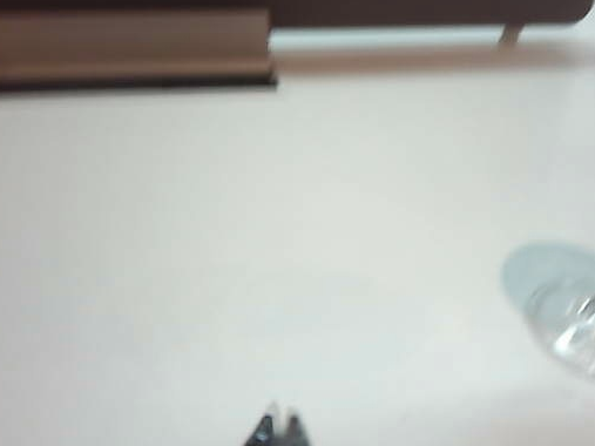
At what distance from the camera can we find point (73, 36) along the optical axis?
0.577 metres

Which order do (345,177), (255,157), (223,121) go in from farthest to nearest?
(223,121) > (255,157) > (345,177)

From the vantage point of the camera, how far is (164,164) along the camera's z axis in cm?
41.5

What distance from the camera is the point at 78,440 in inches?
8.92

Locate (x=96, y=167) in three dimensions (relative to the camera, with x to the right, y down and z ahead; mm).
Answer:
(-150, -42, 411)

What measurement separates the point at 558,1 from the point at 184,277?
592 mm

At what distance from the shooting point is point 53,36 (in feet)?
1.885

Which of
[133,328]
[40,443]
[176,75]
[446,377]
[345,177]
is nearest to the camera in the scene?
[40,443]

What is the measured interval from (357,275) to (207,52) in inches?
15.45

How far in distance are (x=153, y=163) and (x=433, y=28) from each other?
46.6 cm

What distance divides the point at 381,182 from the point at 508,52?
1.176 ft

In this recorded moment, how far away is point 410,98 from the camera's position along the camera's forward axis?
1.721ft

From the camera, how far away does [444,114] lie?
493 millimetres

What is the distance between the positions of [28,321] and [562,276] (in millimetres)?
294

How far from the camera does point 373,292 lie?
0.296 meters

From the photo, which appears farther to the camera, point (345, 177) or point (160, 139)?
point (160, 139)

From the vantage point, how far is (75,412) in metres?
0.237

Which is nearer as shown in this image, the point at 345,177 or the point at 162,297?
the point at 162,297

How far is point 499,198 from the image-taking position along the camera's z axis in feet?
1.227

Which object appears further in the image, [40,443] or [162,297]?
[162,297]

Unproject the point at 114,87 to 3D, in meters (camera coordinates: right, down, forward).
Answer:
(-0.179, -0.134, 0.539)

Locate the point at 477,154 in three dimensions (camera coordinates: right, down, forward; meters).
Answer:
(0.148, -0.057, 0.430)

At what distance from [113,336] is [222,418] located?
7.7 cm
